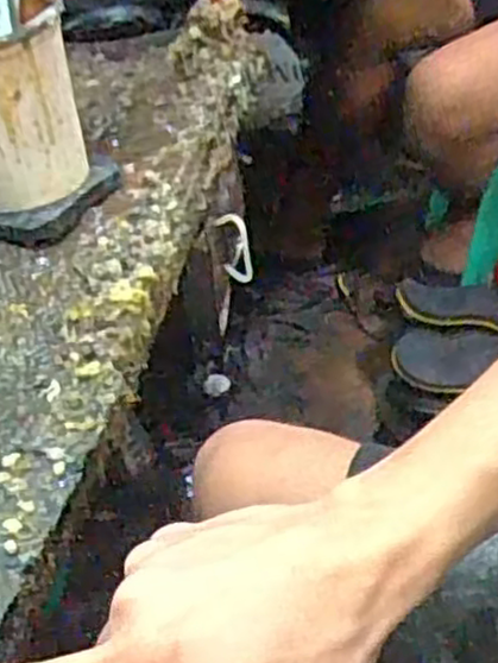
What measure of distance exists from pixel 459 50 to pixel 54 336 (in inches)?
32.97

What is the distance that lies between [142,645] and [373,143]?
1.41m

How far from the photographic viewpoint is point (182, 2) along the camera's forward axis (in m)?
0.84

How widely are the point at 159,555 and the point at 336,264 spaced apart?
137.4cm

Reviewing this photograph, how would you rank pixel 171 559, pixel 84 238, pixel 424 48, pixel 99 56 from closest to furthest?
pixel 171 559, pixel 84 238, pixel 99 56, pixel 424 48

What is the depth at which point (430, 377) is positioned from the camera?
1.10 metres

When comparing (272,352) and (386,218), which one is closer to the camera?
(272,352)

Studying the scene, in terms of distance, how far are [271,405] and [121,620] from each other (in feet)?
3.47

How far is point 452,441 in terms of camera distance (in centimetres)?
33.9

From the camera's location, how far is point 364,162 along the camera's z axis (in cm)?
162.9

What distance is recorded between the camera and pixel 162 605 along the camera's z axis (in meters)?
0.29

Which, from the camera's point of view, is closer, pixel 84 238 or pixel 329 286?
pixel 84 238

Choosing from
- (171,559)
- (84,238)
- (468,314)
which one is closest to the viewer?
(171,559)

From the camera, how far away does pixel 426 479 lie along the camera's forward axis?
0.33m

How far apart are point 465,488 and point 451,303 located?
877 mm

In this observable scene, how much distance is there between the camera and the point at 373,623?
30.1cm

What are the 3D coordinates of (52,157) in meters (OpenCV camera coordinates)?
(-0.118, -0.102, 0.534)

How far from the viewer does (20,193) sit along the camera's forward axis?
53.4cm

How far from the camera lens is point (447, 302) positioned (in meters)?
1.17

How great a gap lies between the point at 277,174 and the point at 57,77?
42.15 inches

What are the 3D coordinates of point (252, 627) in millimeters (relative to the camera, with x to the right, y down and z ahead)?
(1, 104, 291)

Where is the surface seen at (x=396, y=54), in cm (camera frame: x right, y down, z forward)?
(22.4, -41.6, 139.1)

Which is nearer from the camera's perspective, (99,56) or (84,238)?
(84,238)
